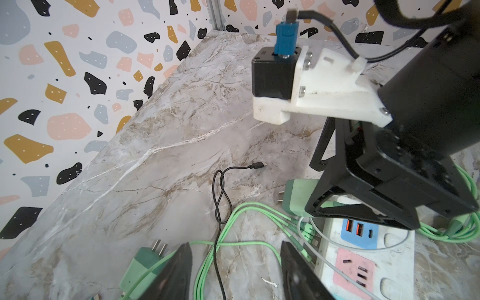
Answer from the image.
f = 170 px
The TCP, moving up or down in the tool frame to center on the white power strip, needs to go 3.2 in down.
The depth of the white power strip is 6.5 in.
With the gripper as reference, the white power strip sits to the right.
